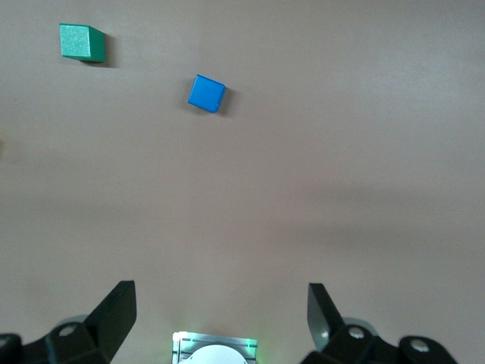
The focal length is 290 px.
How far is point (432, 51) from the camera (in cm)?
51.5
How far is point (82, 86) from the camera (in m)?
0.54
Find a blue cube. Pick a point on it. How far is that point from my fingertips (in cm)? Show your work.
Where the fingertips would meet: pixel (225, 290), depth: about 16.4 cm
Blue cube: pixel (208, 91), depth: about 49.1 cm
Forward = object depth - fingertip depth = 49.1 - 16.4 = 32.7 cm
Right of the fingertips: about -5.0 cm
Down from the fingertips: about -21.3 cm
Distance = sqrt(forward^2 + right^2 + down^2) = sqrt(32.7^2 + (-5.0)^2 + (-21.3)^2) = 39.3 cm
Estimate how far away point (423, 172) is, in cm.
57.1
